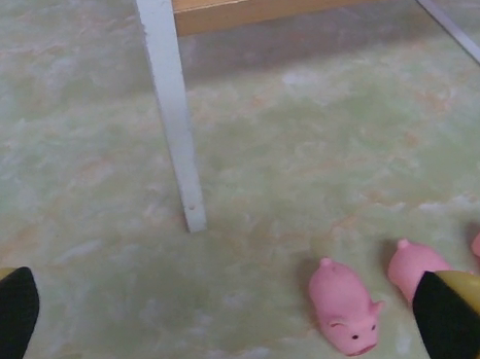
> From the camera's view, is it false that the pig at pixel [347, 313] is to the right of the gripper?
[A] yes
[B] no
[B] no
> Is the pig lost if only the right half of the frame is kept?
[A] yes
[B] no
[B] no
